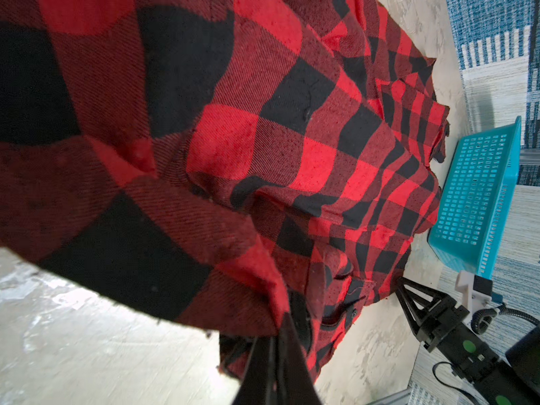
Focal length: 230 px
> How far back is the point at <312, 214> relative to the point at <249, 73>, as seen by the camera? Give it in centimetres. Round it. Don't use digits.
nine centimetres
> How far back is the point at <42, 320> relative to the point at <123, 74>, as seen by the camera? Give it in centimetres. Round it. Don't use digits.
three centimetres
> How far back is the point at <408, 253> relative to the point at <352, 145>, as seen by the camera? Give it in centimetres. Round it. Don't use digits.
twenty-three centimetres
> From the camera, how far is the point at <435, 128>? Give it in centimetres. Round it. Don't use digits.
forty-one centimetres
